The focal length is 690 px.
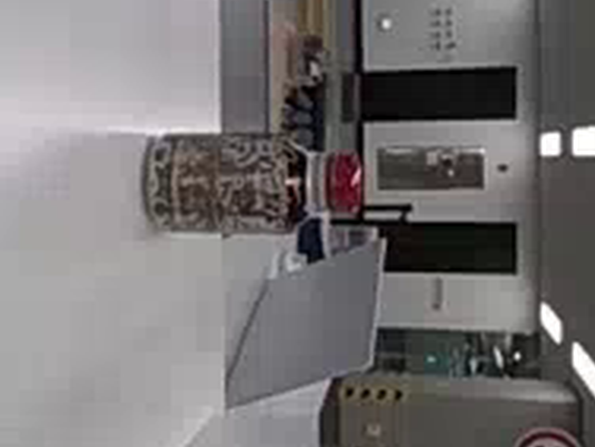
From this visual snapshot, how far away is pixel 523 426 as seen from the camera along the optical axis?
8081mm

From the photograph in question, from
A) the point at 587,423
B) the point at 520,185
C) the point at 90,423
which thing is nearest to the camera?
the point at 90,423

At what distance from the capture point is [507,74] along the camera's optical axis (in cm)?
1031.3

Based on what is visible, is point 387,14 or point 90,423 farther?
point 387,14

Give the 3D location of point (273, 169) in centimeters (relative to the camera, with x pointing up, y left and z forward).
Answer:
(3.5, 1.5, 43.9)

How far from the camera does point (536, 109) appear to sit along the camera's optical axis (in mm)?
10302

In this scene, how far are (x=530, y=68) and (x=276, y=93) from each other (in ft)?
22.249

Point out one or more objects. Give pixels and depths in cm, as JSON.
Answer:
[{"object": "red-capped bottle", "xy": [223, 185], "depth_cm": 44.4}]

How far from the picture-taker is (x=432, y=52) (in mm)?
10467

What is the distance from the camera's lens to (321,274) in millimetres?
1236

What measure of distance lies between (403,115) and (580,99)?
11.055 ft

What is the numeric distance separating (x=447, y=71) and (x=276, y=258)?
9682 mm

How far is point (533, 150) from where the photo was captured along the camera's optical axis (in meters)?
10.395

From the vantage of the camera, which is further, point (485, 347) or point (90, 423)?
point (485, 347)

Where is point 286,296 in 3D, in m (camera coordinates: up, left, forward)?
(-0.126, 0.020, 1.222)

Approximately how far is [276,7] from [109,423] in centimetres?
460.7

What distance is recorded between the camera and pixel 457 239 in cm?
1080.8

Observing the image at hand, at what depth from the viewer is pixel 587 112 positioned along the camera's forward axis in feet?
24.317
